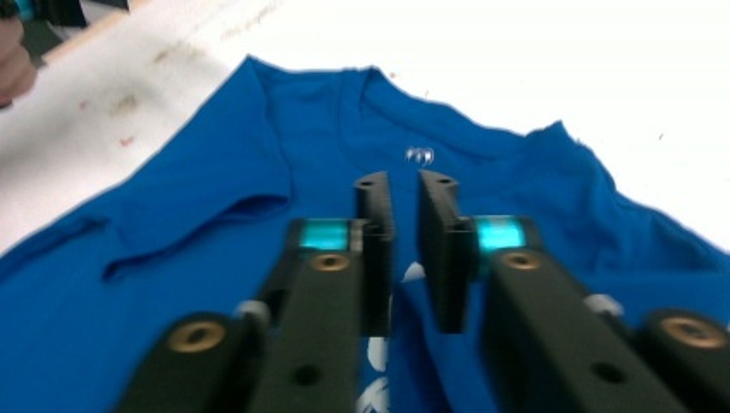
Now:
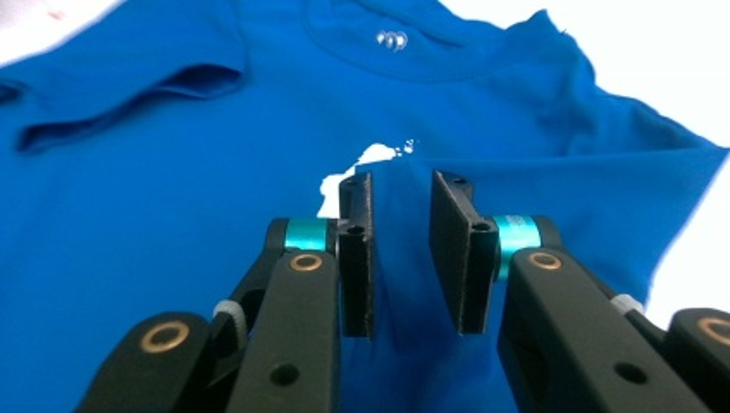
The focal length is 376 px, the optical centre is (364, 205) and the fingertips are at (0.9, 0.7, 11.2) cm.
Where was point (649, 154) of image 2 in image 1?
[674, 272]
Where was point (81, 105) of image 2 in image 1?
[157, 235]
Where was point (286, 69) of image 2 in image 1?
[327, 189]
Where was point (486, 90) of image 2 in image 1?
[512, 202]
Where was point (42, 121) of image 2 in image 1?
[123, 253]
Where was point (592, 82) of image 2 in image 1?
[611, 193]
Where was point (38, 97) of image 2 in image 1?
[119, 230]
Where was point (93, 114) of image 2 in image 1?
[167, 243]
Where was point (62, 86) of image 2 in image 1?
[137, 218]
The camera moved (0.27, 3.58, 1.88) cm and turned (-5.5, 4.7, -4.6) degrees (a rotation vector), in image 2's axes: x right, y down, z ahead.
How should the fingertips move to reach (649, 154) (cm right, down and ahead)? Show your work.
In image 1: (674, 272)
Lens distortion: small
Without the rotation = (674, 272) rotated by (5.5, -4.7, 4.6) degrees = (617, 254)
Parallax in y = 254 - 154 = 100 px
Pixels from centre = 254 - 205 = 49 px
Depth = (focal length * move down - pixels from centre * move ahead) / parallax = (376 * 3.58 - 49 * 1.88) / 100 = (1346.08 - 92.12) / 100 = 1253.96 / 100 = 12.5 cm
Right of the camera ≈ 9.6 cm
Down from the camera ≈ -1.8 cm
From the fingertips = (right, down, depth) - fingertips = (9.6, -1.8, 12.5) - (0.9, 0.7, 11.2) = (8.7, -2.5, 1.3) cm
Between the fingers? no
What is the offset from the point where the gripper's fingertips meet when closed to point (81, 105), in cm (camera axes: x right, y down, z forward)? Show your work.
In image 1: (157, 235)
Lens distortion: small
Without the rotation = (157, 235) rotated by (5.5, -4.7, 4.6) degrees = (115, 181)
Parallax in y = 181 - 105 = 76 px
Pixels from centre = 181 - 205 = -24 px
Depth = (focal length * move down - pixels from centre * move ahead) / parallax = (376 * 3.58 - (-24) * 1.88) / 76 = (1346.08 - (-45.12)) / 76 = 1391.2 / 76 = 18.3 cm
Right of the camera ≈ -13.9 cm
Down from the camera ≈ -5.0 cm
From the fingertips = (right, down, depth) - fingertips = (-13.9, -5.0, 18.3) - (0.9, 0.7, 11.2) = (-14.8, -5.7, 7.1) cm
Between the fingers? no
